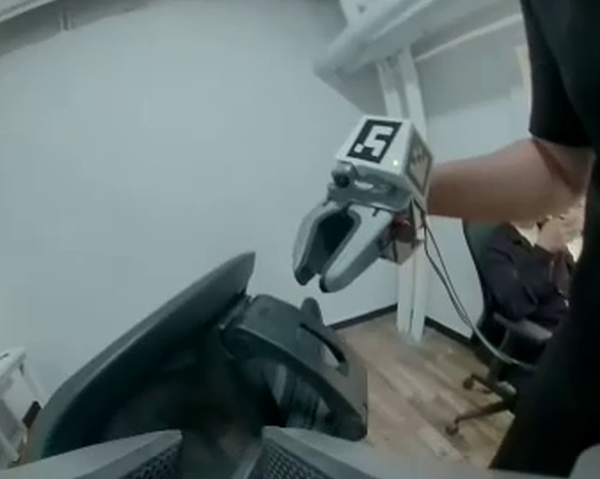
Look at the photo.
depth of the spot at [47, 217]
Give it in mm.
About 1224 mm from the camera.
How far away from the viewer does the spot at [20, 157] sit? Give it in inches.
It's roughly 44.7 in from the lens.
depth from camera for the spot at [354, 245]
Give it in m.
It's 0.270 m away.
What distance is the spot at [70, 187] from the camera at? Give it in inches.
Its depth is about 51.1 in.
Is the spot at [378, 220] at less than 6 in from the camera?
No
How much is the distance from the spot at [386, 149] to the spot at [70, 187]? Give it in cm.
About 179.9 cm, straight-line.
